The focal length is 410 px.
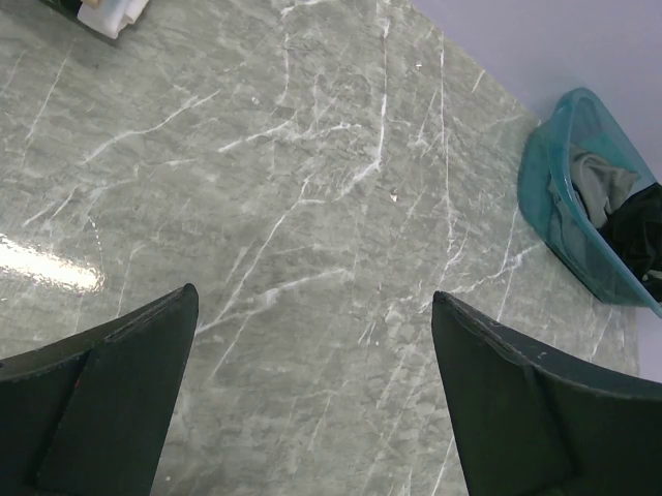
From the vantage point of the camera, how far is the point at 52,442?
72 mm

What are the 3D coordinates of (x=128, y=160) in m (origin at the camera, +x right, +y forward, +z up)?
(-0.150, 0.300, 0.067)

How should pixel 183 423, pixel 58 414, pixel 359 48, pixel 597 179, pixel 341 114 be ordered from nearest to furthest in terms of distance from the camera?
pixel 58 414, pixel 183 423, pixel 341 114, pixel 359 48, pixel 597 179

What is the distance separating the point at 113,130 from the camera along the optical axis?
29.8 centimetres

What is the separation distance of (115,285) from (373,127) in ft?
1.01

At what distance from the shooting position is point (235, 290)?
32.7 centimetres

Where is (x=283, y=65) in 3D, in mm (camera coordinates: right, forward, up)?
(-45, 398, 183)

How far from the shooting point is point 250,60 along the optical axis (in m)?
0.38

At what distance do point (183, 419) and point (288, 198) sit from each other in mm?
199

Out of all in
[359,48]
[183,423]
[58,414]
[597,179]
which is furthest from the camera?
[597,179]

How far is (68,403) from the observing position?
77mm

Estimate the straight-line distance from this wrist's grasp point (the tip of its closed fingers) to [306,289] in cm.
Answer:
21.5

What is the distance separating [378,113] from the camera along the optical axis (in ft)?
1.51

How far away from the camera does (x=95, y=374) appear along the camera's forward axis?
8.5 centimetres

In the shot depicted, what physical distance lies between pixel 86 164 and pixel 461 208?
0.41 m

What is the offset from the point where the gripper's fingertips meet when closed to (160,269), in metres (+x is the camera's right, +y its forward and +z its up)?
(-0.119, 0.149, 0.004)

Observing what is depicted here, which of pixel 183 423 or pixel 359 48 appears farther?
pixel 359 48

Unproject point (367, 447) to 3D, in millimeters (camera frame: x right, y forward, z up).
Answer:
(35, 366, -180)

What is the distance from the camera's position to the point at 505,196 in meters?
0.57

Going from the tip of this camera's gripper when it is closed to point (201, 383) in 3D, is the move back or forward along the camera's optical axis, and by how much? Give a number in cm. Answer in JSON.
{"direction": "forward", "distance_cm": 14.9}

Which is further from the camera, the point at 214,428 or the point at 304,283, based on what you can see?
the point at 304,283

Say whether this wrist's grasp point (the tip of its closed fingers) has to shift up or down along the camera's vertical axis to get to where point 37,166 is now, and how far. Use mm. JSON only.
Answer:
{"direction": "up", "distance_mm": 74}

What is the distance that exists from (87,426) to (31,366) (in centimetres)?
1.7

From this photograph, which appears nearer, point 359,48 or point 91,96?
point 91,96

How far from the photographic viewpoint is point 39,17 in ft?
0.94

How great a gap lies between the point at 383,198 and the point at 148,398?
358 millimetres

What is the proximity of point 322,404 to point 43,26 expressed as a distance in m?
0.36
